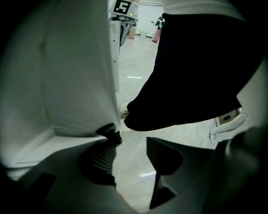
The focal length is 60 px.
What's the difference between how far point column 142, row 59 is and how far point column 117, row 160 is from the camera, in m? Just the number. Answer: 0.705
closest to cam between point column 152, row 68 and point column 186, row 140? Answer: point column 186, row 140
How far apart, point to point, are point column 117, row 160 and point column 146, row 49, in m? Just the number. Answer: 2.593
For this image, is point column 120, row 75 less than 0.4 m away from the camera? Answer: no
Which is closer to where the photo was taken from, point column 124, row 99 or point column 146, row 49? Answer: point column 124, row 99
